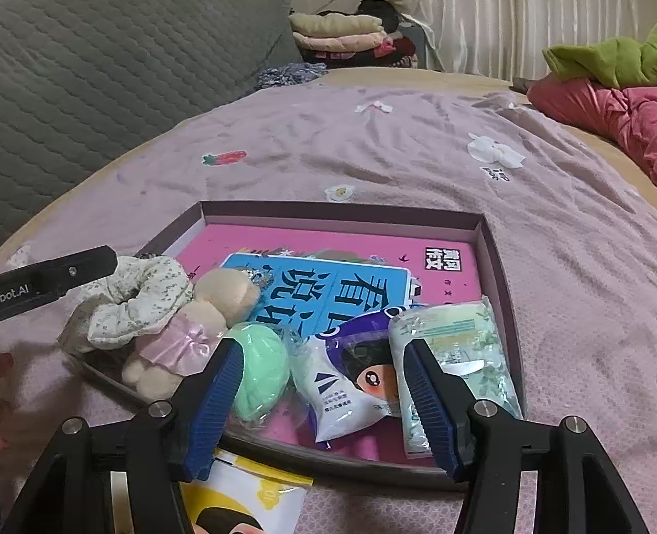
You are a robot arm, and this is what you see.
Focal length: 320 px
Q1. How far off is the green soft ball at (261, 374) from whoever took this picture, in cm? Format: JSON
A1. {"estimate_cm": 14.7}

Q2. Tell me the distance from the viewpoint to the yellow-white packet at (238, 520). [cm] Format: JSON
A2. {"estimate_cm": 11.0}

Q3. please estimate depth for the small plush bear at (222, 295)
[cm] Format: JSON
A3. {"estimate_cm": 19.9}

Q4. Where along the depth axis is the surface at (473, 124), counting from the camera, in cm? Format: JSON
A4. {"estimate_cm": 53.5}

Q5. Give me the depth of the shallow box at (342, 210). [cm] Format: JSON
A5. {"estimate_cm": 30.8}

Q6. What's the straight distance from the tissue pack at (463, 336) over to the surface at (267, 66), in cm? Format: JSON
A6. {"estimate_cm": 146.1}

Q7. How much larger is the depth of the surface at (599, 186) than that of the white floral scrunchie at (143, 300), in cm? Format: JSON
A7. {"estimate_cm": 16.1}

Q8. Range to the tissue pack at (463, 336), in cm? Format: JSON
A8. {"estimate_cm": 14.7}

